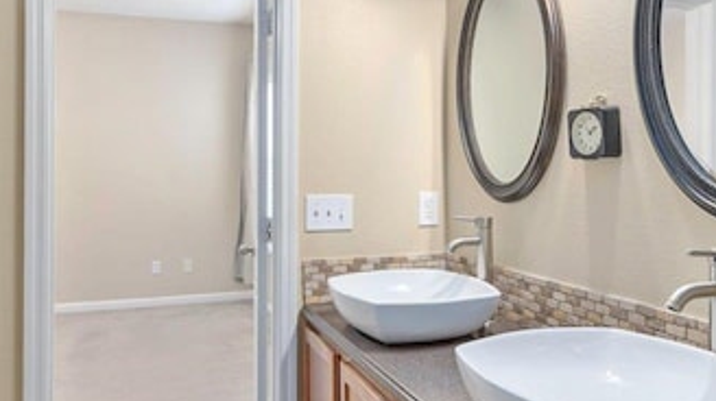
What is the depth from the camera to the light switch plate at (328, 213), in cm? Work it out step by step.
Edge pixels: (304, 213), (353, 213)
True size across the line of sight ~ 16.9 cm
Size in pixels = 353 - 304 = 49 px
Focal length ~ 600 px
Depth = focal length * true size / size in pixels = 600 * 16.9 / 49 = 206.9 cm
